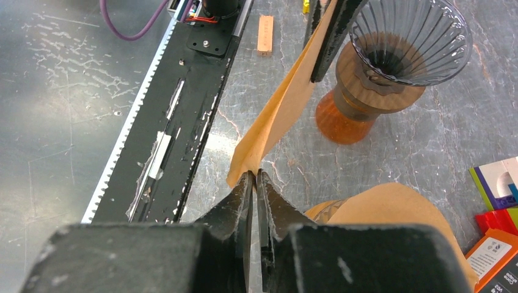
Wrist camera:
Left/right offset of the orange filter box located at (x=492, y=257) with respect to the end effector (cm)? Right by 28.2 cm.
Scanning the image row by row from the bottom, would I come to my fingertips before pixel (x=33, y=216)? No.
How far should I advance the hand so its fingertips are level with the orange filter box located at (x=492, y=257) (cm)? 1.4 cm.
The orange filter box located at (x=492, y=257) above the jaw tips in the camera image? No.
